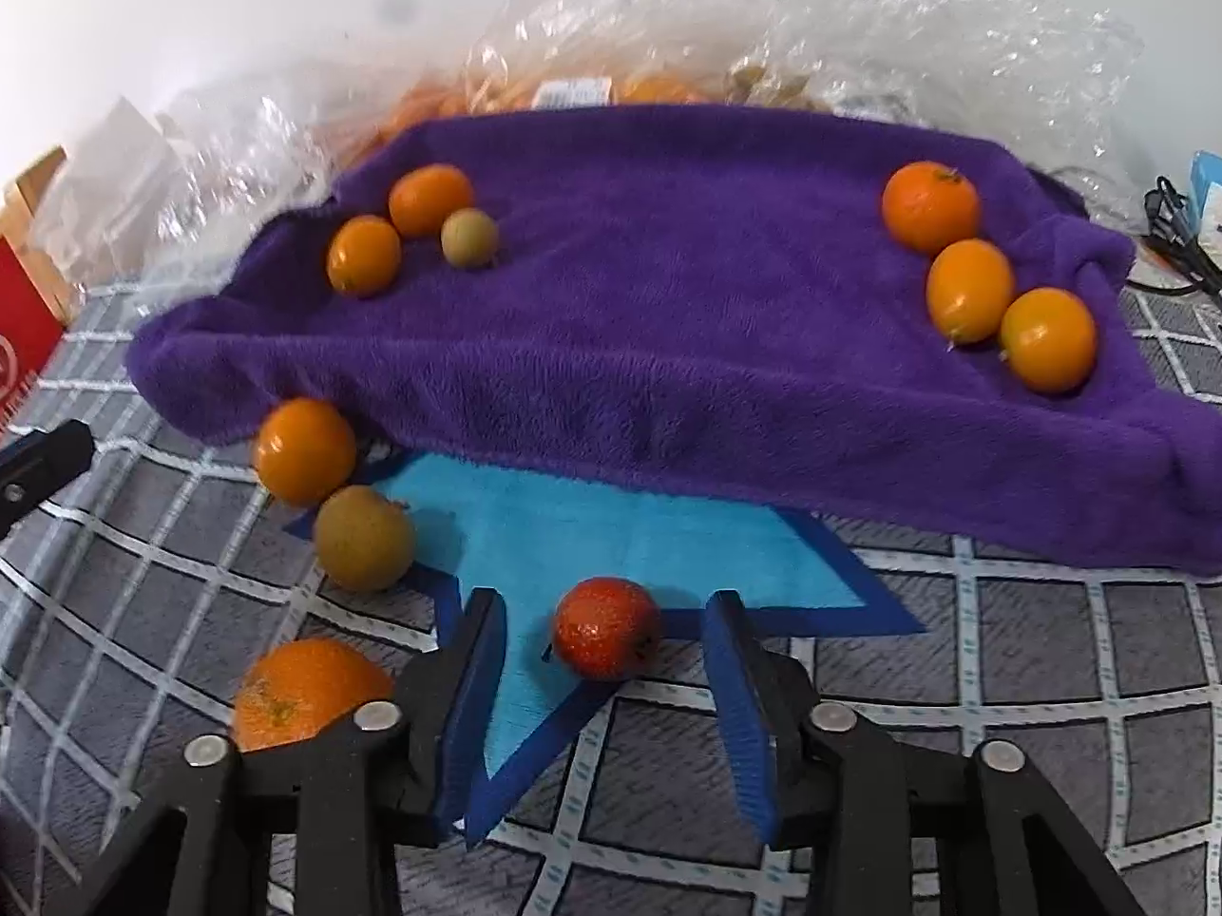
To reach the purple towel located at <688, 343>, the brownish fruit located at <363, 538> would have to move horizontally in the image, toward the right.
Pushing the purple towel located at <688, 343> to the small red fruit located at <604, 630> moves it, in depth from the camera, closer
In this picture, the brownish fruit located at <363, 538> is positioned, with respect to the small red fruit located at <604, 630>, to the left.
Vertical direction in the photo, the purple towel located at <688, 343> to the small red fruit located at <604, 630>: down.
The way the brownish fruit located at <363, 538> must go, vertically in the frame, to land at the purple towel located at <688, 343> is up.
